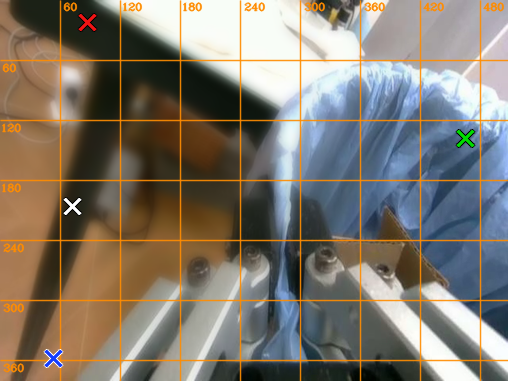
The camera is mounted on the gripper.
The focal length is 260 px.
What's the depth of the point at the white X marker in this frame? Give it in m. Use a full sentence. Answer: In camera coordinates, the point at the white X marker has a depth of 0.351 m.
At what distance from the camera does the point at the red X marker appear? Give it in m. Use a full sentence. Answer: Looking through the camera, the point at the red X marker is about 0.203 m away.
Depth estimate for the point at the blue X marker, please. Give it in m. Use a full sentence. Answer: In camera coordinates, the point at the blue X marker has a depth of 0.645 m.
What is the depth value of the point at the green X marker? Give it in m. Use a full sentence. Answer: The distance from the camera to the point at the green X marker is 0.177 m.
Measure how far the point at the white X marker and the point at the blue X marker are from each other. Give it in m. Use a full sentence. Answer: The straight-line distance between the point at the white X marker and the point at the blue X marker is 0.495 m.
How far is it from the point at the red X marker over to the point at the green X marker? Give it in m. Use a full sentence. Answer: From the point at the red X marker to the point at the green X marker it is 0.291 m.
